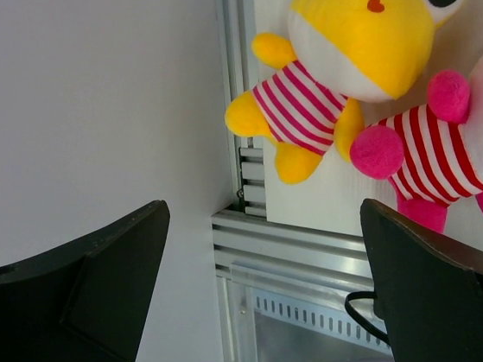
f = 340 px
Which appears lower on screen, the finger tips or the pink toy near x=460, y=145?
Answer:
the finger tips
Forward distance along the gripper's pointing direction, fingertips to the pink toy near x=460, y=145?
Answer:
about 0.072 meters
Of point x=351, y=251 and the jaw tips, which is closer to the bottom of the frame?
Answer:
point x=351, y=251
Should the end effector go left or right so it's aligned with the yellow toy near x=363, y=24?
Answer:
right
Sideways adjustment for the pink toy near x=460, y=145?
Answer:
right: 0.130 meters
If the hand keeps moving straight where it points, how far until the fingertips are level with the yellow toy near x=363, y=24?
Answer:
about 0.136 meters
